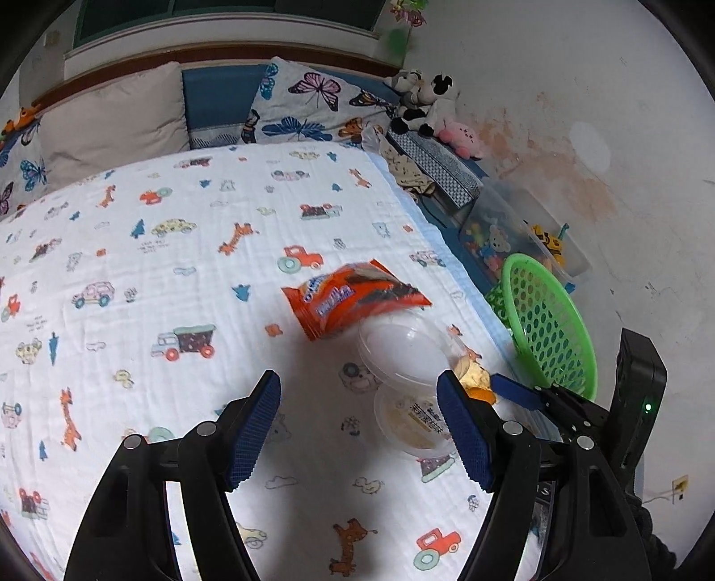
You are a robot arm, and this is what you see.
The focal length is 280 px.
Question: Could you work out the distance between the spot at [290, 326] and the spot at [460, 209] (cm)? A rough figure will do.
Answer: 92 centimeters.

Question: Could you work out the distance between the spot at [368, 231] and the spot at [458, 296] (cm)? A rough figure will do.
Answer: 13 centimeters.

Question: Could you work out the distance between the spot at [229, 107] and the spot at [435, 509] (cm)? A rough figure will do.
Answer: 123 centimeters.

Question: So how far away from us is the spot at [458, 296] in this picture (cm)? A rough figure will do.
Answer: 30 centimeters.

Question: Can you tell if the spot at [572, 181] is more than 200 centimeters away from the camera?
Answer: Nope.

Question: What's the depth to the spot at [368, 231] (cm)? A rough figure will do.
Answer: 32 centimeters.

